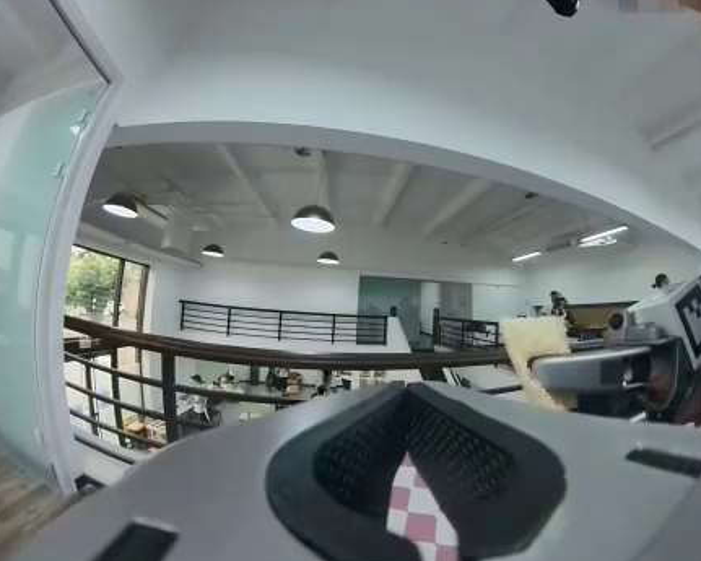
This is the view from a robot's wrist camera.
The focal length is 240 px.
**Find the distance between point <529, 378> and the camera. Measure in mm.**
150 millimeters or so.

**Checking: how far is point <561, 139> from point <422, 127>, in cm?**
That's roughly 120.8 centimeters.

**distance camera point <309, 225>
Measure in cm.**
About 275.9 centimeters.

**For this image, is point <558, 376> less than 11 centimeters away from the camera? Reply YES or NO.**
NO

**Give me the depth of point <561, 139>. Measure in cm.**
It's about 125.3 centimeters away.

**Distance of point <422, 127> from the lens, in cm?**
Its depth is about 119.4 centimeters.

